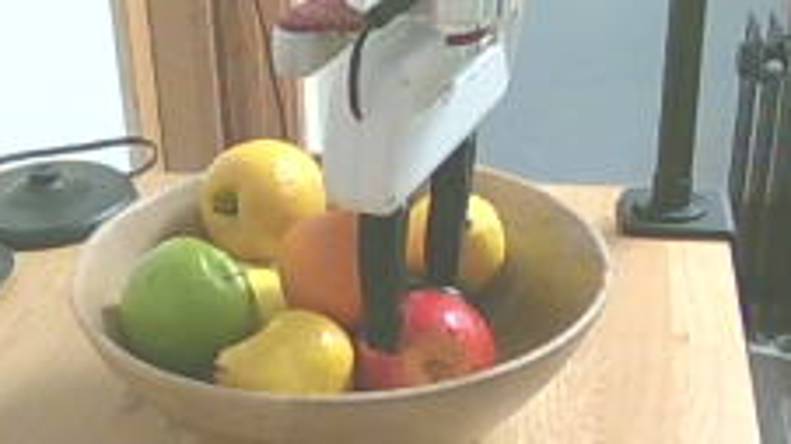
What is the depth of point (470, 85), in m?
0.729
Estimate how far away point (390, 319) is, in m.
0.730
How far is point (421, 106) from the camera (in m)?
0.664
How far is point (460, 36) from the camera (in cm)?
67.7
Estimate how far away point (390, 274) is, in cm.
71.2
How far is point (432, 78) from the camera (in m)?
0.675
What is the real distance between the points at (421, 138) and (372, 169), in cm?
4.4
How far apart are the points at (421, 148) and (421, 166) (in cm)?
0.9
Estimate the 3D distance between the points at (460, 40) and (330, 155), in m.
0.093
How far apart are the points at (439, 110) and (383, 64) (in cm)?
7.0
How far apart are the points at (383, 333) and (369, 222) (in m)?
0.070
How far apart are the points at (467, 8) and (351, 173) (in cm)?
9.8
